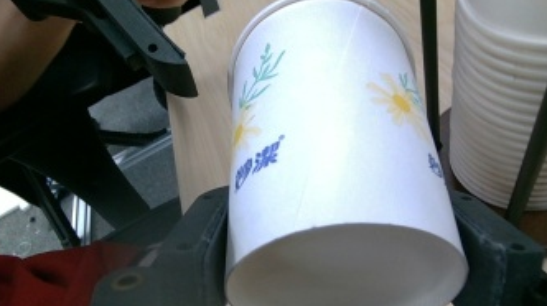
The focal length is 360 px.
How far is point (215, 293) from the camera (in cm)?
6.6
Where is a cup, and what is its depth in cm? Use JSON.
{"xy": [340, 181], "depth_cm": 5.8}
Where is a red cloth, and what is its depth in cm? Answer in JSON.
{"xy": [25, 296], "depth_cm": 27.5}
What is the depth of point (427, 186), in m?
0.064
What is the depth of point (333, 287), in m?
0.070
